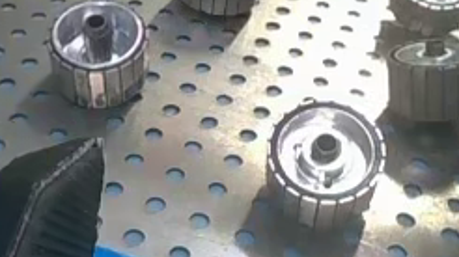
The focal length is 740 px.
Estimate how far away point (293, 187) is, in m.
0.22
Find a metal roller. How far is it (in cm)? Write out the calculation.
Location: (99, 36)
Endpoints: (97, 0), (97, 107)
Size in the image = 107 - 0 = 107 px
True size ≈ 4.0 cm
Depth = focal length * true size / size in the image = 740 * 4.0 / 107 = 27.7 cm
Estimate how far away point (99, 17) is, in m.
0.26
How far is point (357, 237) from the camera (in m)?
0.23
